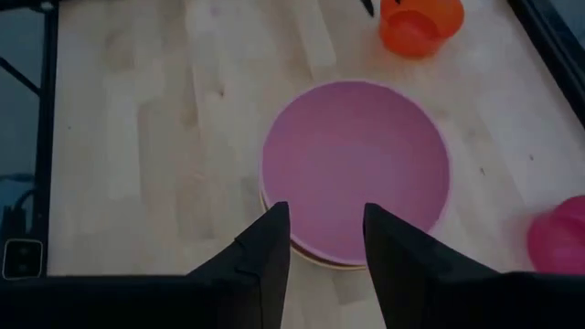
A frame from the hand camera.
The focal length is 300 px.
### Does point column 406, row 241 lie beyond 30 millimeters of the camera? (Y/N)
Y

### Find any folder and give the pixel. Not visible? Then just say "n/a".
n/a

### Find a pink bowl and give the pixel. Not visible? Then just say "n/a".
column 356, row 178

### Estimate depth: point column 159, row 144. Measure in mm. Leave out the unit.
404

